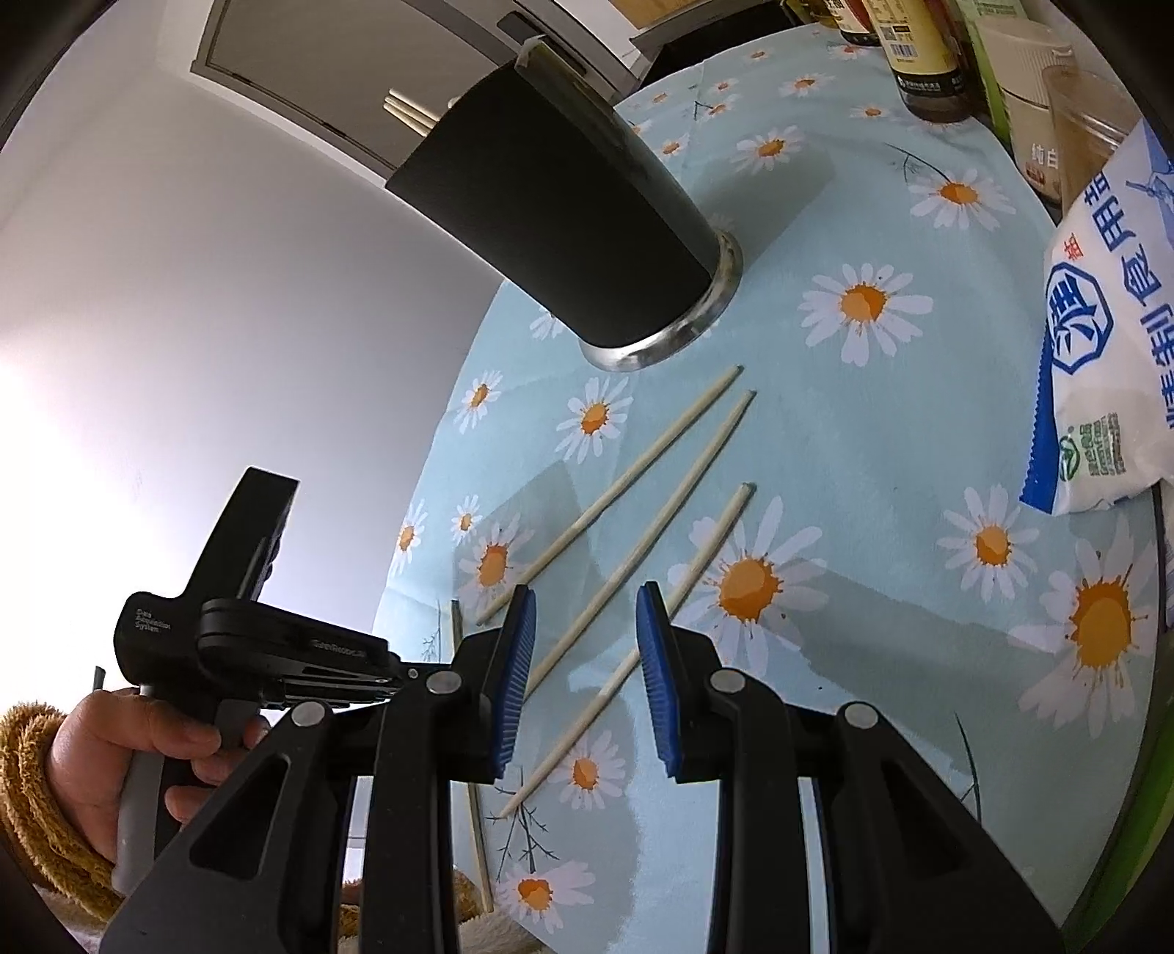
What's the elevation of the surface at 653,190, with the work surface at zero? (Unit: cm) 6.9
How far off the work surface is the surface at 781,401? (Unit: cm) 0.0
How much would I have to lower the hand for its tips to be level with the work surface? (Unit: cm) 5.5
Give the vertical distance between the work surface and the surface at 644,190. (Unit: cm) 7.3
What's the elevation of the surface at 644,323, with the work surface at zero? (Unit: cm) 1.9
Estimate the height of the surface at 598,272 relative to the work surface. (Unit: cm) 5.8
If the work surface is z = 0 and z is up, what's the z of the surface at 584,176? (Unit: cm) 9.9
